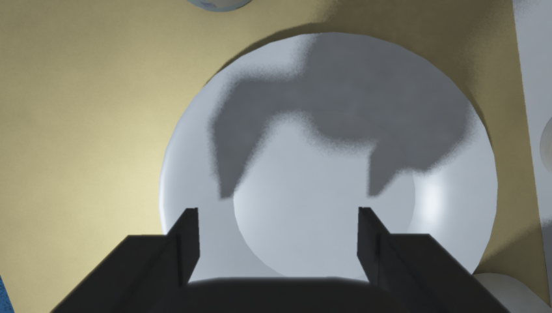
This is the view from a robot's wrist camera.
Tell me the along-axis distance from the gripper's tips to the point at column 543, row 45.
0.037 meters

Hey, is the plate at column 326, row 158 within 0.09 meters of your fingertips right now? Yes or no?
yes

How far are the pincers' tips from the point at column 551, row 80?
0.161 meters

